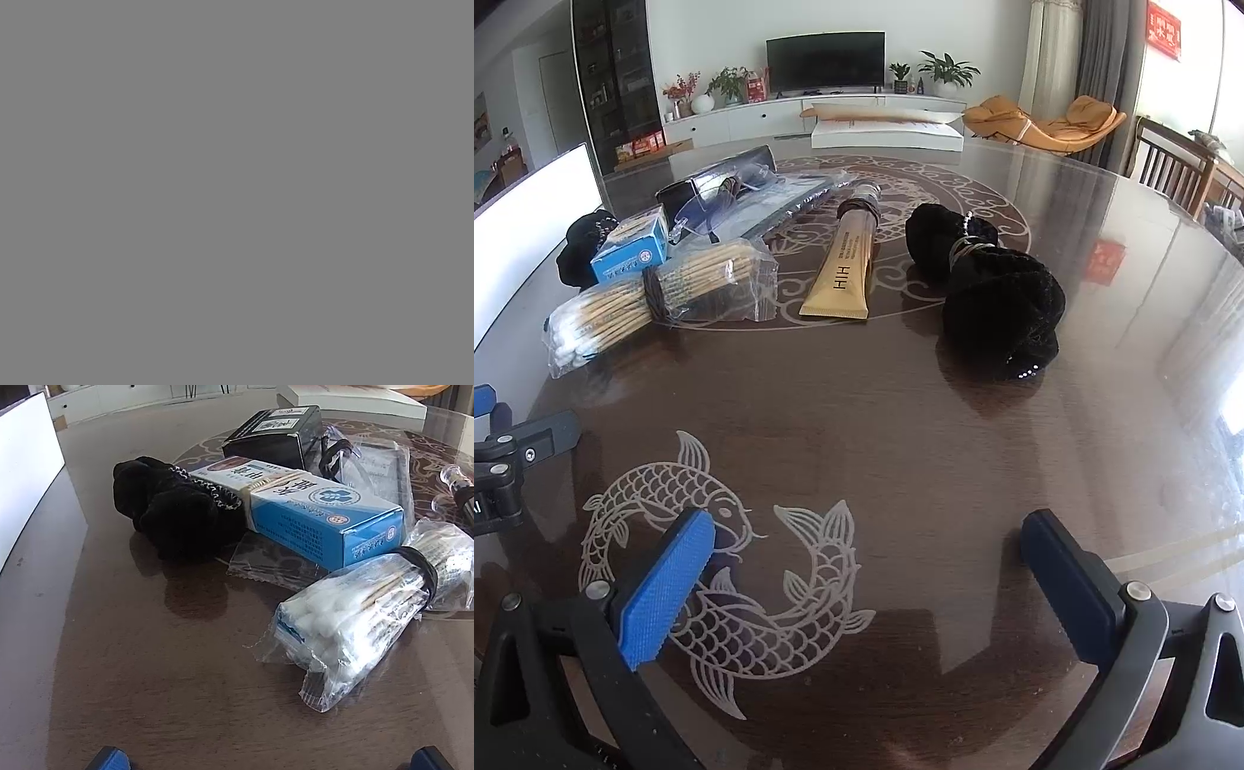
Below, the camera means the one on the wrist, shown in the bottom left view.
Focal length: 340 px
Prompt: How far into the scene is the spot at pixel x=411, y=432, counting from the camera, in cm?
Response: Approx. 37.5 centimeters

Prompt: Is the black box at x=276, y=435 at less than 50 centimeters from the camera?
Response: Yes

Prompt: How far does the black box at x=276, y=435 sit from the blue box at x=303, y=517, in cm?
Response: Approx. 11.3 centimeters

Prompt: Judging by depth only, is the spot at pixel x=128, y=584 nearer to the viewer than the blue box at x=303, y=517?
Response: No

